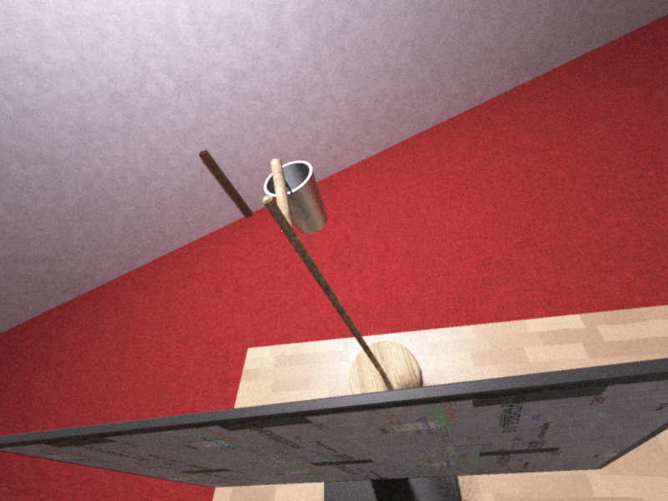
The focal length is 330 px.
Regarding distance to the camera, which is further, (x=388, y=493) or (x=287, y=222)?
(x=388, y=493)

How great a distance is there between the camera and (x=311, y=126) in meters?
2.274

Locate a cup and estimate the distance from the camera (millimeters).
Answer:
[301, 197], 419 millimeters

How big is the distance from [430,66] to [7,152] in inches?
104.44

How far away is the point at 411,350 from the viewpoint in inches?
26.26

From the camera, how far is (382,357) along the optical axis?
66.3 centimetres

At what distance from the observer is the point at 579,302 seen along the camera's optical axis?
1374mm

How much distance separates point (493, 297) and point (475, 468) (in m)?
1.247

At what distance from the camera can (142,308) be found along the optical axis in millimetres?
2342

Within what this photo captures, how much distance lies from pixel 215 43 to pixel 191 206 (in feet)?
3.638

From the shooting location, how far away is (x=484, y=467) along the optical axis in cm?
39.2

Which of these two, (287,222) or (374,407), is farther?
(287,222)

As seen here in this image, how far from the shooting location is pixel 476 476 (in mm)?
509

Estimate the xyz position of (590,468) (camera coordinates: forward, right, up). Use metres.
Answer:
(0.398, 0.311, -0.263)

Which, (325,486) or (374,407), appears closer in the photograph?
(374,407)

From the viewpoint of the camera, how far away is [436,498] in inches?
19.71

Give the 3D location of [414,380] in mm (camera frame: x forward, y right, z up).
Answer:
(615, 151, -243)

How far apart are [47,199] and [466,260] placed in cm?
262.7
